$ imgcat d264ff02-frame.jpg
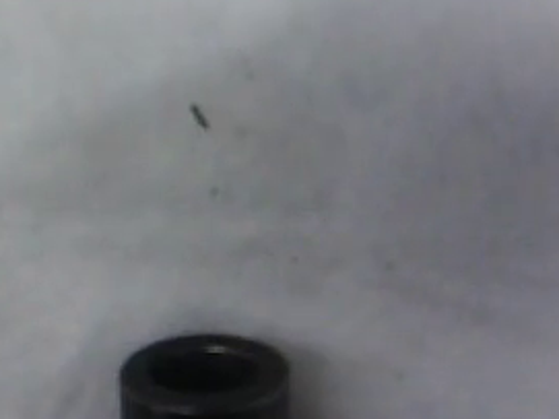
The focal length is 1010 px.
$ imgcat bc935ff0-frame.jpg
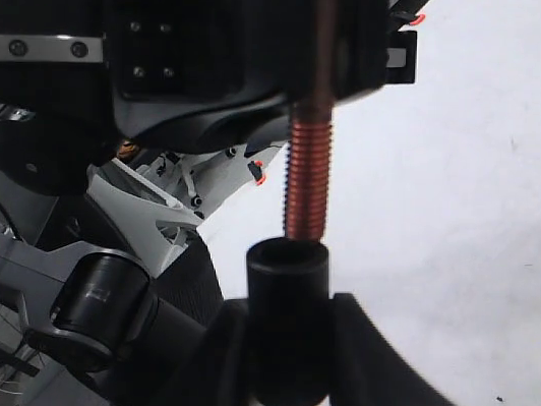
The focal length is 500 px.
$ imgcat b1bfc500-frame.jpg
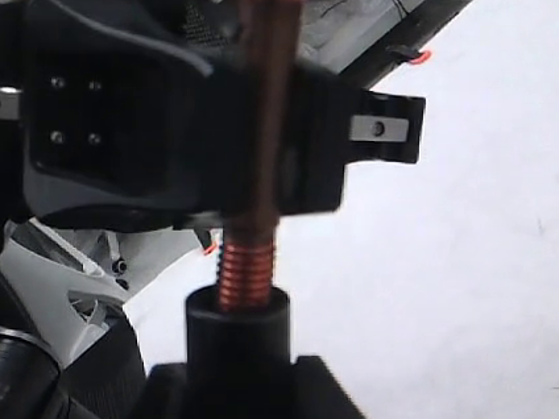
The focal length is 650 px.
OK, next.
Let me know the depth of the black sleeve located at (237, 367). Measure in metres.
~0.102 metres

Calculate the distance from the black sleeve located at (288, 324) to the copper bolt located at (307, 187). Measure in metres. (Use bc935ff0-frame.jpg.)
~0.028 metres

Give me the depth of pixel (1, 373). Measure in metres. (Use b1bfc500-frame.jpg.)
~0.444 metres

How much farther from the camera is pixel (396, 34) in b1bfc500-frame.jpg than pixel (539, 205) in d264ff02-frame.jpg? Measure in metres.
2.600 metres

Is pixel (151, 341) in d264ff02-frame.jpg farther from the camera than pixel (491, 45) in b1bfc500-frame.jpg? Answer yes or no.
no

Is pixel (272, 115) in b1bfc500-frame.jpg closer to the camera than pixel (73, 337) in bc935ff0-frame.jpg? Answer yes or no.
yes

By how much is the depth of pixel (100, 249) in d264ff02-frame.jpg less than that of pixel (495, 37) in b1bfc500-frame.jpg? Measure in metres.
0.581 metres

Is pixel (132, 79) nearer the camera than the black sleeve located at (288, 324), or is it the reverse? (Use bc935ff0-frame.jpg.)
the black sleeve located at (288, 324)

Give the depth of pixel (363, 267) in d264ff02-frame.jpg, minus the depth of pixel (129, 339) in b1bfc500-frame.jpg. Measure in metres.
-0.614 metres

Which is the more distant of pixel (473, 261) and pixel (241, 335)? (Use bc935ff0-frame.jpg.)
pixel (473, 261)

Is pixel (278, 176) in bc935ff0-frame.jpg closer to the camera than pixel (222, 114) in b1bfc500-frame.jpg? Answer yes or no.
no

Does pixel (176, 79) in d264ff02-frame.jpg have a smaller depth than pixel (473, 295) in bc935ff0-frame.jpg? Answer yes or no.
yes

